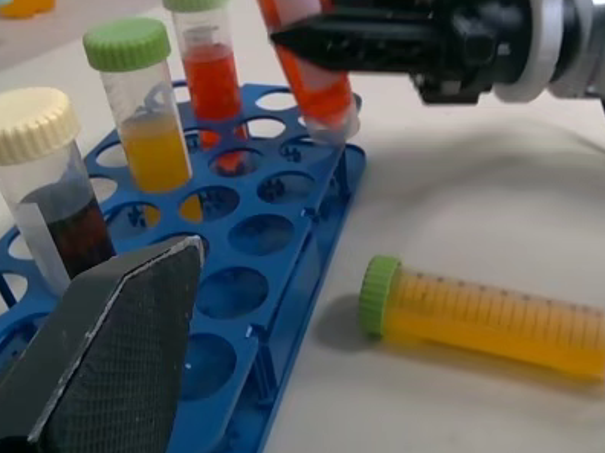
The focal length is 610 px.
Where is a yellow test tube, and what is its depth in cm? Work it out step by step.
Pixel: (408, 305)
Opposite edges: (491, 354), (508, 290)
Apparent size = √((508 − 491)² + (354 − 290)²) = 66 px
True size ≈ 2.7 cm
Depth = focal length × true size ÷ apparent size = 610 × 2.7 ÷ 66 = 25.0 cm
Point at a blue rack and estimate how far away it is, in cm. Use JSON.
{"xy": [275, 194], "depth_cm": 29.3}
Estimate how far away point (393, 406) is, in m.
0.238
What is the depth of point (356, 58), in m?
0.272
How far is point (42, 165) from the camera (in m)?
0.194
